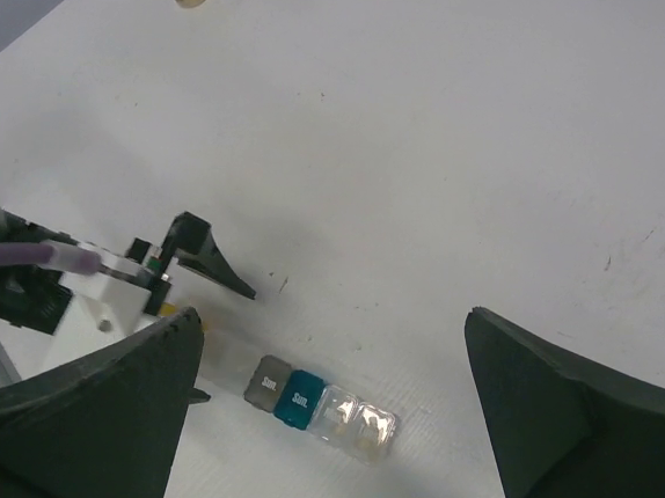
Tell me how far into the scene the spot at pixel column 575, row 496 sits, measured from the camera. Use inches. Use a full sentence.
Measured from the camera, the spot at pixel column 575, row 496 is 3.2 in away.
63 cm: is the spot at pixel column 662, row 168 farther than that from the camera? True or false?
False.
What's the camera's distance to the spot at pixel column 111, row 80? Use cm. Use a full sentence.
From the lens, the spot at pixel column 111, row 80 is about 58.4 cm away.
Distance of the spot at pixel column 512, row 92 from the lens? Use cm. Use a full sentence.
Along the camera's viewing axis, the spot at pixel column 512, row 92 is 43.3 cm out.
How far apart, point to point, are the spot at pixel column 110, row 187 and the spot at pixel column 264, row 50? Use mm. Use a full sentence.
The spot at pixel column 110, row 187 and the spot at pixel column 264, row 50 sit about 238 mm from each other.
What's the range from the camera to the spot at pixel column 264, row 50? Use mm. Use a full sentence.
From where the picture was taken, the spot at pixel column 264, row 50 is about 540 mm away.
